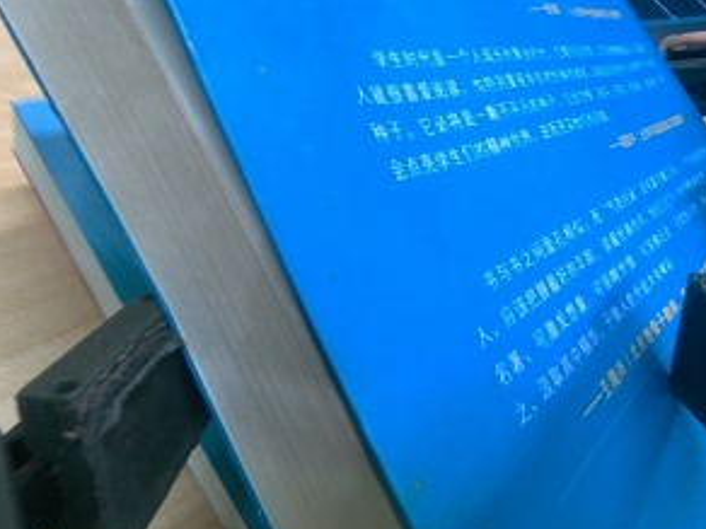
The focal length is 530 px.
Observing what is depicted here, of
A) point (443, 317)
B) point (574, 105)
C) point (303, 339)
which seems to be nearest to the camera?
point (303, 339)

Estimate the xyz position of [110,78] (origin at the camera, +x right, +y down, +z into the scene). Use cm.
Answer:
(-3.0, -2.3, 6.6)

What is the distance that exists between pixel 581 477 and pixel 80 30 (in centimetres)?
9.8

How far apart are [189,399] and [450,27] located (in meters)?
0.076

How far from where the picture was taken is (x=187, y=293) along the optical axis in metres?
0.070

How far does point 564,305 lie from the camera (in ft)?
0.319

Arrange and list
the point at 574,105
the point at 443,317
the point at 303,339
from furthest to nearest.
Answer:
the point at 574,105 → the point at 443,317 → the point at 303,339

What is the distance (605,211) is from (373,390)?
83 mm

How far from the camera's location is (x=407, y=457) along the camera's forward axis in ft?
0.218

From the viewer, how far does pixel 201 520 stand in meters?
0.156

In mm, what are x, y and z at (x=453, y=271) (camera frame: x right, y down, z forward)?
(17, 1, 85)

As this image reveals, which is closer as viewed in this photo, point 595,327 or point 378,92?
point 378,92

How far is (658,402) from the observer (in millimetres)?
88

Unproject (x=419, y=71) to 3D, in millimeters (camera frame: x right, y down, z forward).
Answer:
(11, -31, 83)

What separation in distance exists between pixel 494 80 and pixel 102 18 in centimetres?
6.7

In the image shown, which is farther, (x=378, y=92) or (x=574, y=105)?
(x=574, y=105)

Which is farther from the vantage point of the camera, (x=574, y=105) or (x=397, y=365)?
(x=574, y=105)

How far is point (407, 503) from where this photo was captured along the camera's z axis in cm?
6.7

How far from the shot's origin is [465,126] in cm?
8.5

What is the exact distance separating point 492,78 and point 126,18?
65 mm

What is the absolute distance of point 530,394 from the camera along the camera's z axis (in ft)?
0.277

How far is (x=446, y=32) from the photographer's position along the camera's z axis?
3.58 inches

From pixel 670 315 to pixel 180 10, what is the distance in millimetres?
100
